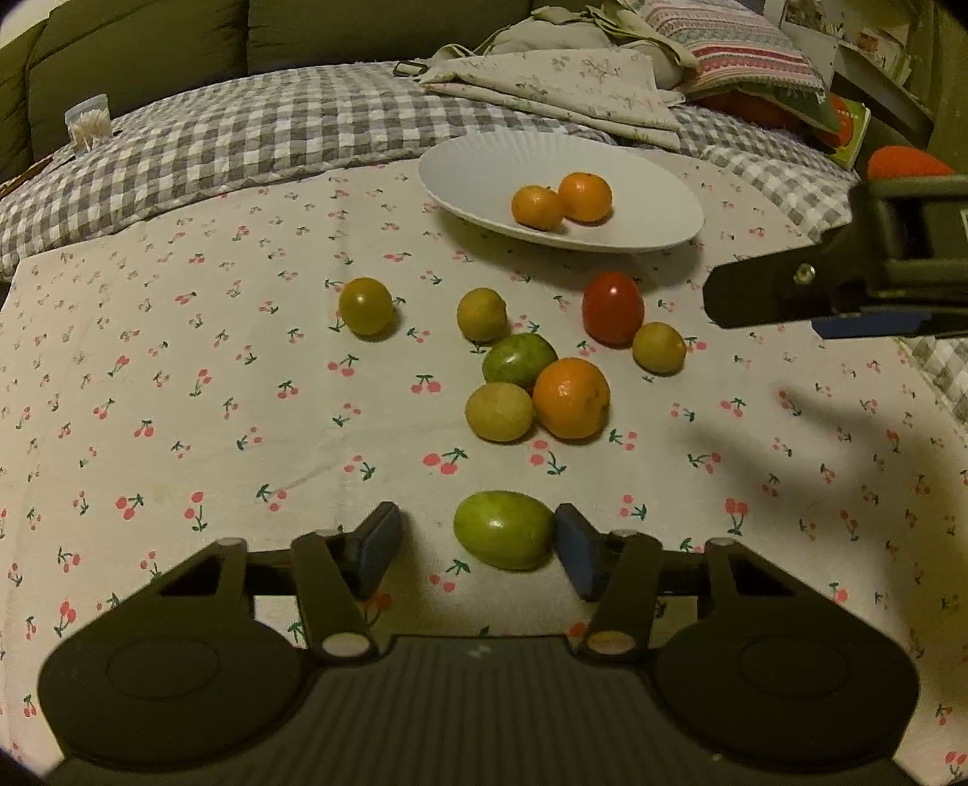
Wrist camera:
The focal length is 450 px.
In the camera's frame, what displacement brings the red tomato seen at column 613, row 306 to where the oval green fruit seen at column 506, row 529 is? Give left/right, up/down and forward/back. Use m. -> 0.060 m left; 0.091 m down; 0.081 m back
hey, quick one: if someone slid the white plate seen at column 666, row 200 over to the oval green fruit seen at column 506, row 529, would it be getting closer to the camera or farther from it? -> closer
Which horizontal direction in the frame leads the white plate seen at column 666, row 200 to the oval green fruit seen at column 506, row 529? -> left
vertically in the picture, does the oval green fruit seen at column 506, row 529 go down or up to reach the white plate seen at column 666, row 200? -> up
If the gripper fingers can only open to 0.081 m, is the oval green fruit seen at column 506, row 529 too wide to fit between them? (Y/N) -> N
